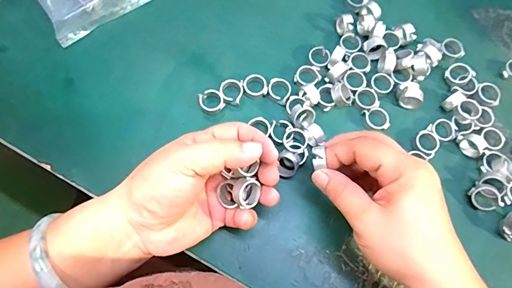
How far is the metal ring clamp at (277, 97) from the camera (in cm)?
32.7
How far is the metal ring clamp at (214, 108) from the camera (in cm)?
32.0
